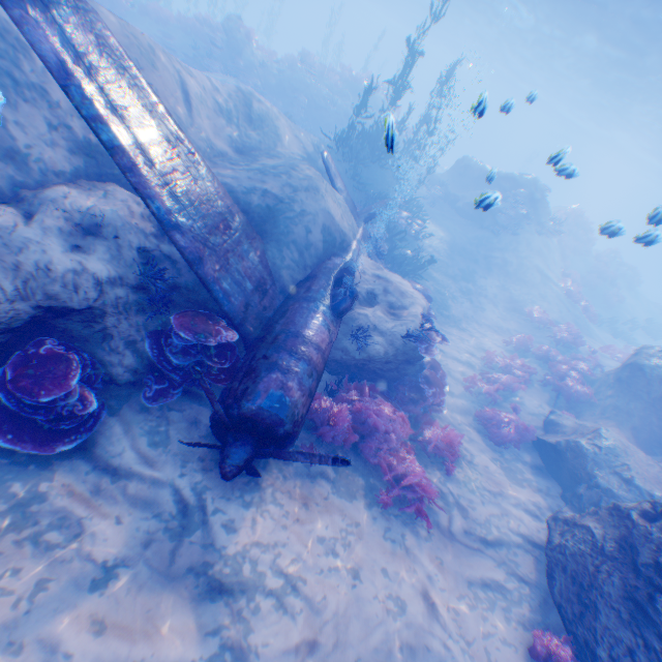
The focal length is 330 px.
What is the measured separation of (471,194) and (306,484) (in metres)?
22.0

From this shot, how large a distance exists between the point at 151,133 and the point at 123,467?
17.5 feet

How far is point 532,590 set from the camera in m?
6.18

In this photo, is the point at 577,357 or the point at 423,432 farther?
the point at 577,357

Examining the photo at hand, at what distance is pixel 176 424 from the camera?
5.62m

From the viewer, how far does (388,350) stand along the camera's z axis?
28.4ft

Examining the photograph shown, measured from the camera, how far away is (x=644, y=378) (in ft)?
36.3

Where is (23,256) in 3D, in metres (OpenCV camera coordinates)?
(-4.31, -1.05, 4.63)

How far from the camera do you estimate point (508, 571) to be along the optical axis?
21.0 ft

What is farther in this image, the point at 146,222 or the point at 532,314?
the point at 532,314

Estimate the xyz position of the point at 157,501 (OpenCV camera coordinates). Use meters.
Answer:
(-2.50, 2.45, 4.77)

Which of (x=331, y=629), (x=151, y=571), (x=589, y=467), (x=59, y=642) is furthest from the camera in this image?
(x=589, y=467)

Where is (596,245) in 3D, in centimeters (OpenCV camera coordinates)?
(5957, -1916, 7431)

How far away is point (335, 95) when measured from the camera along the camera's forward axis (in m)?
24.5

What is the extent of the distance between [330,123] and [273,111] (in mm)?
14021

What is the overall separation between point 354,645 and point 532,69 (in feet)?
168

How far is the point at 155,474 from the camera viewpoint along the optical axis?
4.98 meters

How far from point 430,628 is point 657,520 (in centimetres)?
399

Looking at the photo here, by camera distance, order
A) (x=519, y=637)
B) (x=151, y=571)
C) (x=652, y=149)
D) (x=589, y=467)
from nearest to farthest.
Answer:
(x=151, y=571) < (x=519, y=637) < (x=589, y=467) < (x=652, y=149)

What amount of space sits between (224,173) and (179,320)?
492cm

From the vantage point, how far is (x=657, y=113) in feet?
89.3

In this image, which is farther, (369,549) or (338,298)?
(338,298)

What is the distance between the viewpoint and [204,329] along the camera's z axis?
5.62 metres
